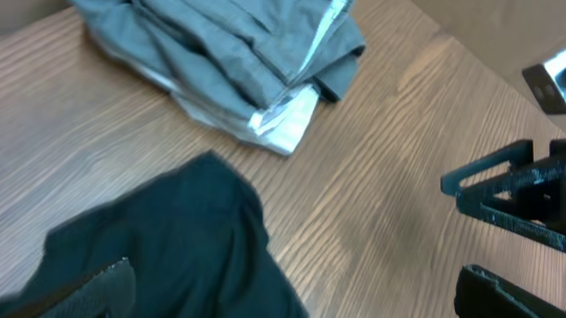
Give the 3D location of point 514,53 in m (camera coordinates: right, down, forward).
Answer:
(0.465, -0.212, 0.657)

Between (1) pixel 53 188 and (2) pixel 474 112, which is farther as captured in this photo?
(2) pixel 474 112

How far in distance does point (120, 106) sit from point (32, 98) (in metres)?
0.080

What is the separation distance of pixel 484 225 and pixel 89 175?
0.518 m

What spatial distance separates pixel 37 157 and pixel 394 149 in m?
0.430

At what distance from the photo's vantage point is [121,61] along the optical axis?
1.328ft

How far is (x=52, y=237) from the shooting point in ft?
0.956

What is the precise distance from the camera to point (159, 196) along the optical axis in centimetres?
32.7

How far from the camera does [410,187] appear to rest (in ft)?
1.548

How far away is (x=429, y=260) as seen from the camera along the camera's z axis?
16.84 inches

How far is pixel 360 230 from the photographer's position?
41.4cm

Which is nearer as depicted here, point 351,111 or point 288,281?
point 288,281

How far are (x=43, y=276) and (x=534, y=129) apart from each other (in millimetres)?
795

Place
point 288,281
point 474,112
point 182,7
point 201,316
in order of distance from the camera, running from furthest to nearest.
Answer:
point 474,112 → point 288,281 → point 182,7 → point 201,316

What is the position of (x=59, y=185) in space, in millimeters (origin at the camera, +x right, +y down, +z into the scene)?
(-210, 25, 327)

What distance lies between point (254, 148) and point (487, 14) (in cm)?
55.5

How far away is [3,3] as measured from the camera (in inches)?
13.83

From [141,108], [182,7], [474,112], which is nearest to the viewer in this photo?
[182,7]

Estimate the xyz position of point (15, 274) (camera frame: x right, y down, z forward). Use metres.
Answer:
(-0.220, 0.095, 0.287)

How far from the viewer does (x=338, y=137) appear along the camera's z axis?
466mm

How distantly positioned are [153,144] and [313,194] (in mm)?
191

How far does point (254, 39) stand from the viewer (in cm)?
34.3

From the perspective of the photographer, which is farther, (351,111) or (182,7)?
(351,111)
